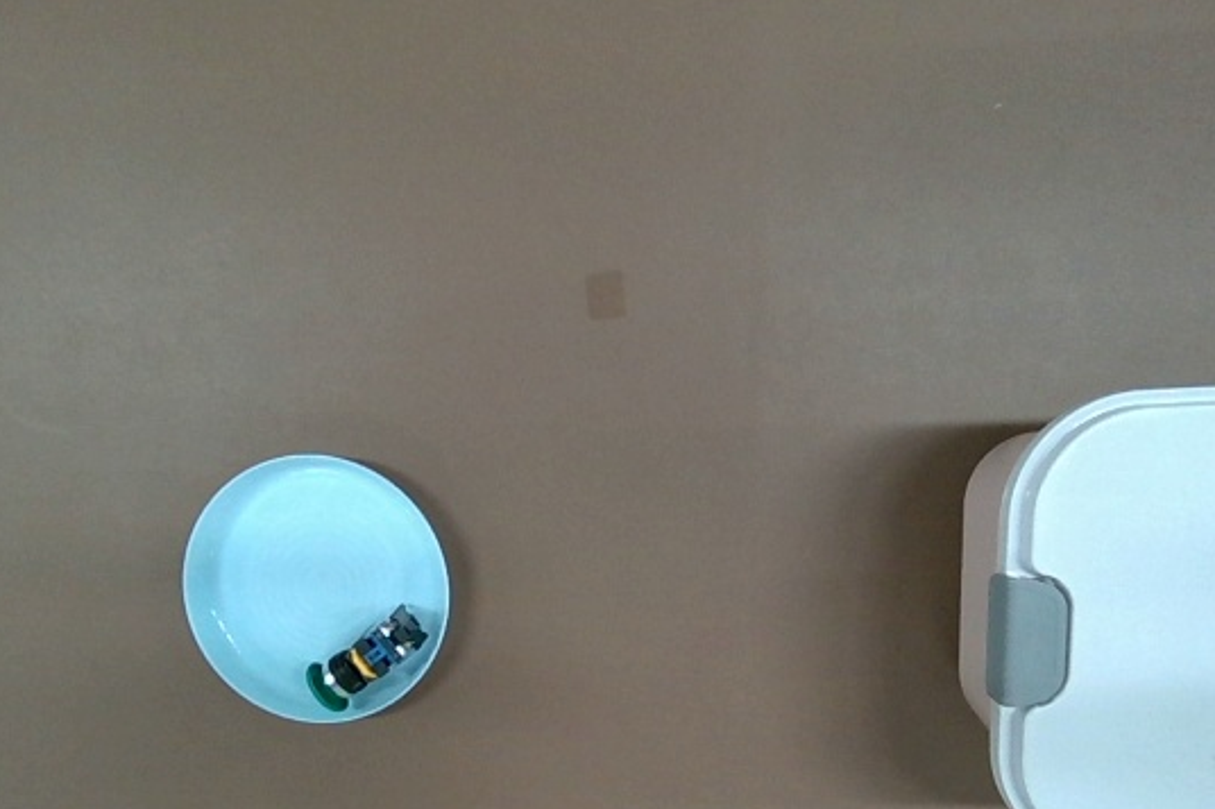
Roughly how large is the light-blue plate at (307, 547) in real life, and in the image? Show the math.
Real span: about 18.0 cm
Opposite edges: (317, 456), (317, 721)
Span in pixels = 721 - 456 = 265 px
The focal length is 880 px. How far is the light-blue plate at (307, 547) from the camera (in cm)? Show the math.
Distance from the camera = focal length * real span / span in pixels = 880 * 18.0 / 265 = 59.8 cm
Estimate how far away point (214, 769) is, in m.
0.634
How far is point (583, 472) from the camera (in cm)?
58.5
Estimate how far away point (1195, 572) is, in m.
0.414
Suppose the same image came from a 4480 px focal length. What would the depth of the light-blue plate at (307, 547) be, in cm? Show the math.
Distance from the camera = focal length * real span / span in pixels = 4480 * 18.0 / 265 = 304.3 cm
